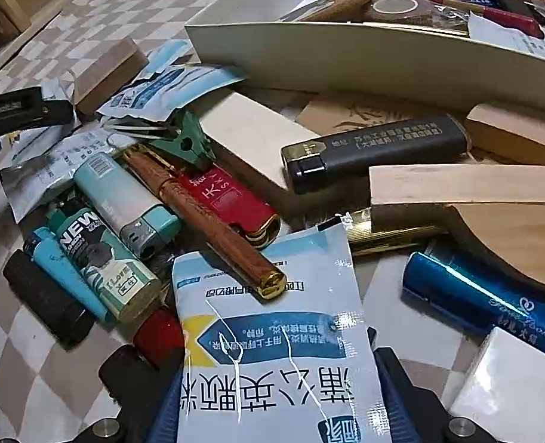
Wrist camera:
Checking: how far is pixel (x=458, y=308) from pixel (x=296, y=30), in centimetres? 14.7 cm
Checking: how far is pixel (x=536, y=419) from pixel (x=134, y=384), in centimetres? 13.0 cm
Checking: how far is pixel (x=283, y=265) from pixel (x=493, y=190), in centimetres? 8.1 cm
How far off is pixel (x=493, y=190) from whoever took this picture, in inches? 4.6 in or so.
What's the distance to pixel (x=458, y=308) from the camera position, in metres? The camera is 0.111 m from pixel (x=458, y=308).
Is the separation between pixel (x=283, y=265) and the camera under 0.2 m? Yes
